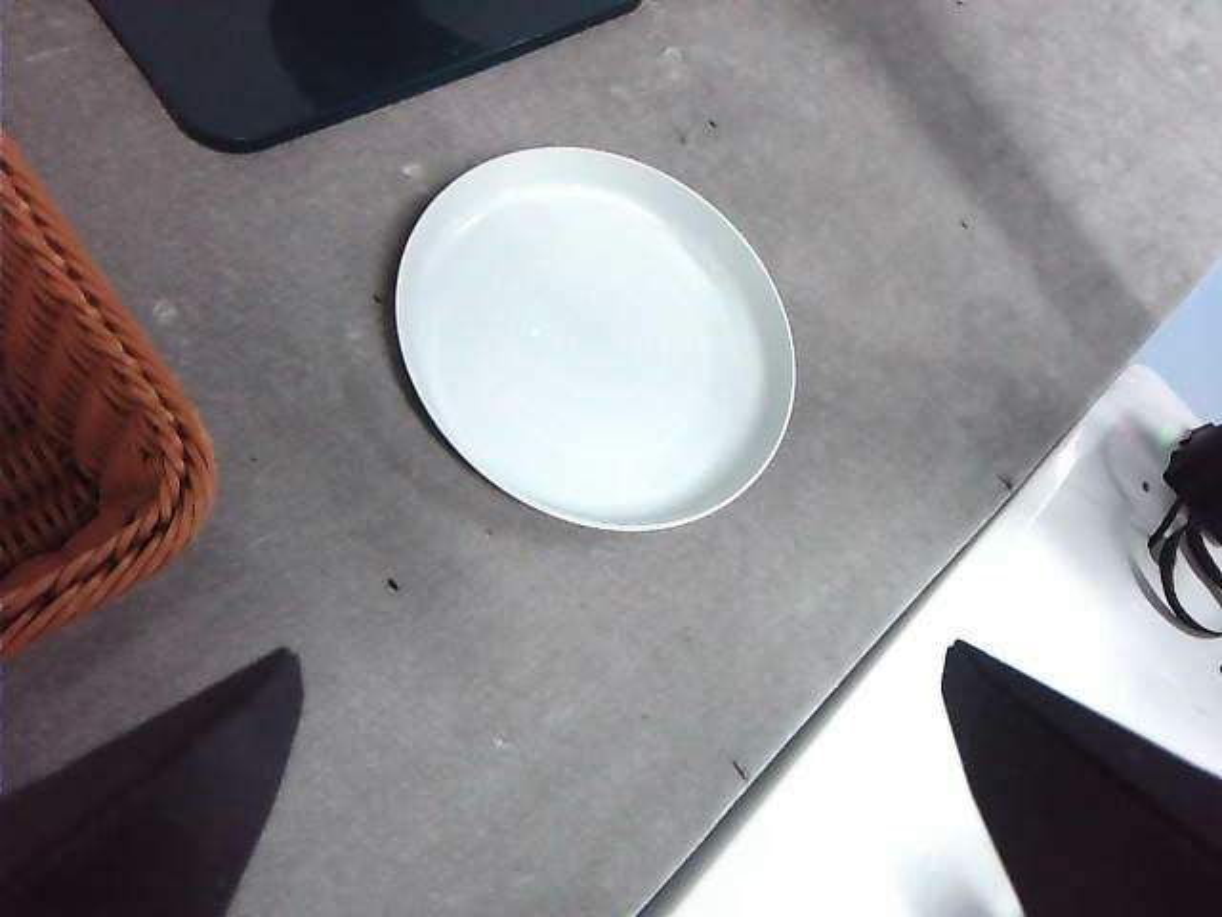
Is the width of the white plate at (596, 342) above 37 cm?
No.
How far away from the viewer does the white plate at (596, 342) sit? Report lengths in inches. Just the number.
15.7
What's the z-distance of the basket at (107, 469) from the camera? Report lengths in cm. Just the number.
28.8
